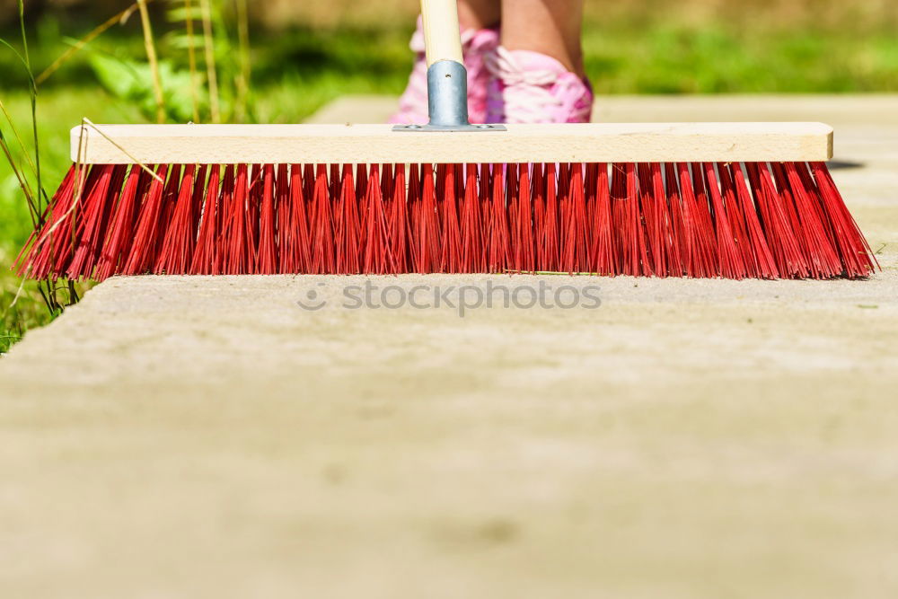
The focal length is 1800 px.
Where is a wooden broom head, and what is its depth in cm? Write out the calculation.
Position in the image: (454, 144)
Endpoints: (72, 144), (831, 144)
Size in the image = 831 - 72 = 759 px
True size ≈ 60.0 cm
Distance = focal length · true size / size in the image = 1800 · 60.0 / 759 = 142.3 cm
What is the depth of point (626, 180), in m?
1.431
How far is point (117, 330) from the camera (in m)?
1.242
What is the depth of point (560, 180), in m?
1.444
